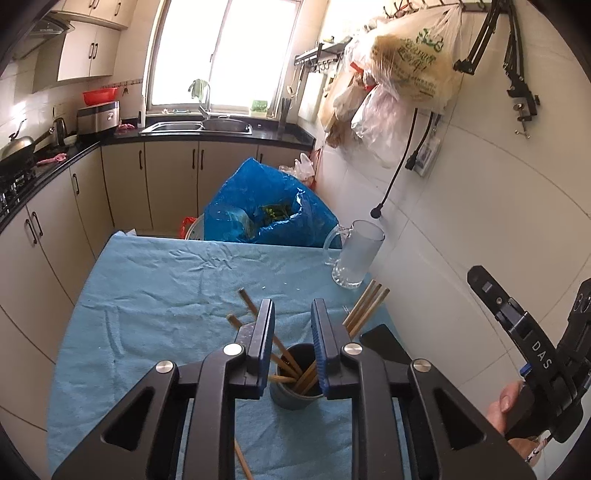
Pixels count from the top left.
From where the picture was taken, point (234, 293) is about 0.45 m away.
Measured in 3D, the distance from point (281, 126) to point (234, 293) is 1.58 m.
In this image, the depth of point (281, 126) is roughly 1.63 m.
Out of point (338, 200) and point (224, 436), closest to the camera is point (224, 436).
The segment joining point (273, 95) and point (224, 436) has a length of 2.04 m.
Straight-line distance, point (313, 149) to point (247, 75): 0.93 m.
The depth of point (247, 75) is 1.44 m.
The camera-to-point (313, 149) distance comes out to 1.35 m.
